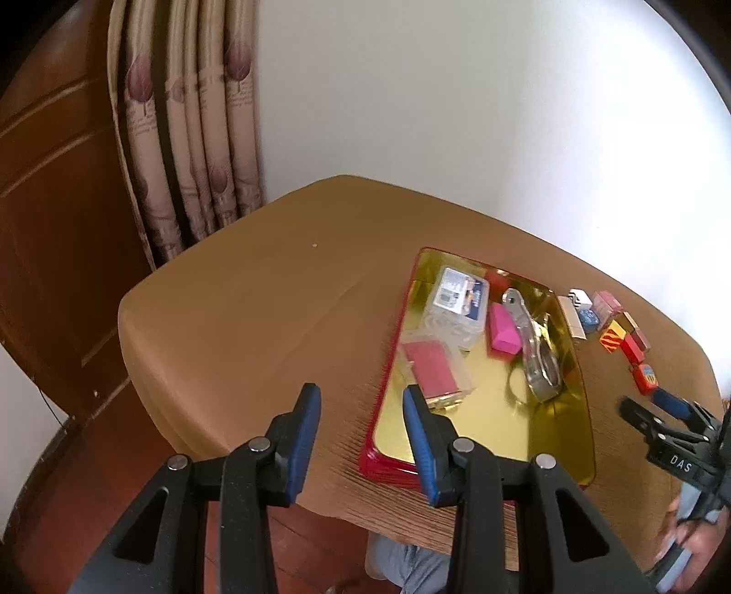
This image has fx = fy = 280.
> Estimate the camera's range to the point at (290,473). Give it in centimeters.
6.8
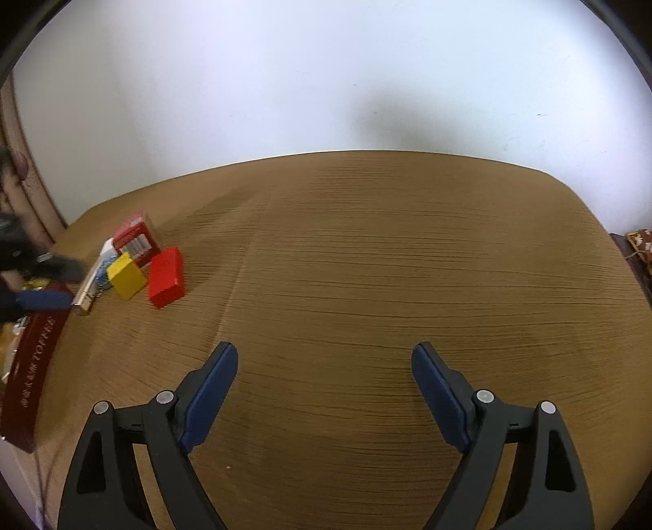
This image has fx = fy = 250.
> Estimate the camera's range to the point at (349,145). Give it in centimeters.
33.8
